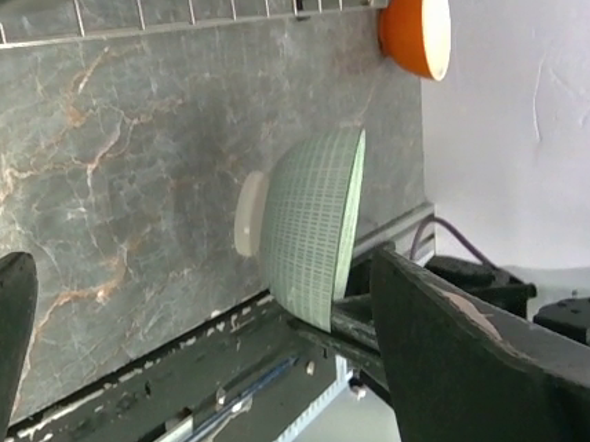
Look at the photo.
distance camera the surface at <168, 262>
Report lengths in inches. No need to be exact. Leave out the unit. 14
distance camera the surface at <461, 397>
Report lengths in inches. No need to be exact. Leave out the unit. 4
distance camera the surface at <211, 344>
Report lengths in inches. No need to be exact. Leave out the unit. 15
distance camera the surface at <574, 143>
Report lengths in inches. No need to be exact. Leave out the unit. 31
